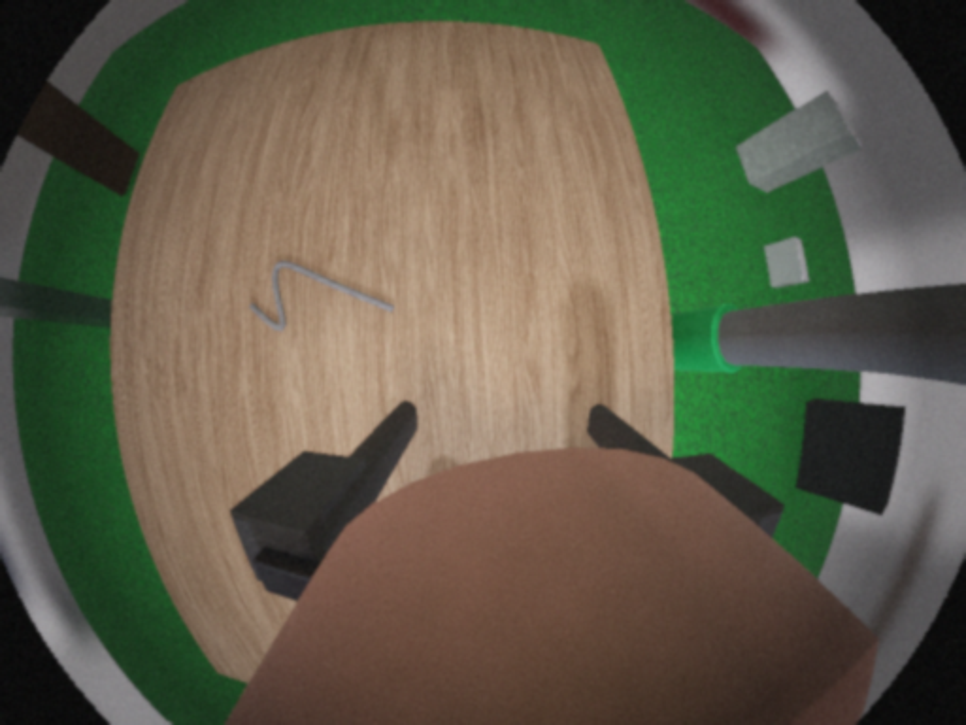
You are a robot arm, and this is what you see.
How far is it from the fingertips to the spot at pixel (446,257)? 19.8 cm.
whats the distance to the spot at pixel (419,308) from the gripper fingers 17.5 cm.
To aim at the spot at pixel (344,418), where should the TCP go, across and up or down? Left by 14.3 cm and down by 4.2 cm.
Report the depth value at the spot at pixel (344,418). 28.5 cm.
